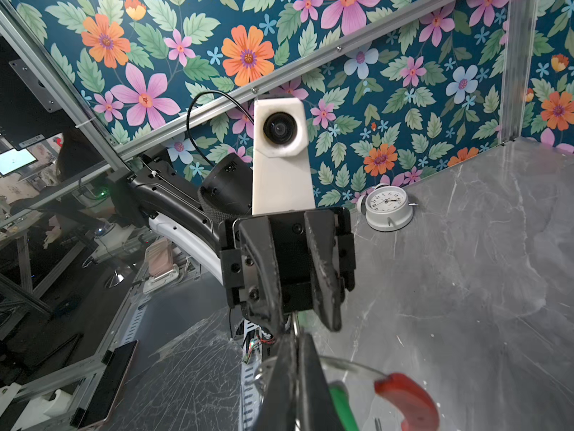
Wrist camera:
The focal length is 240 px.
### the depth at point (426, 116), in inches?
Estimated at 26.0 in.

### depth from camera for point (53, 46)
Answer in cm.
I'd say 50.7 cm.

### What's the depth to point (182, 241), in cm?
That's 41.4 cm.

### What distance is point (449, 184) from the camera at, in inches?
24.4 in from the camera.

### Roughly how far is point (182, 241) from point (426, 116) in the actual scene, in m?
roughly 0.689 m

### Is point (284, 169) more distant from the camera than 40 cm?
no

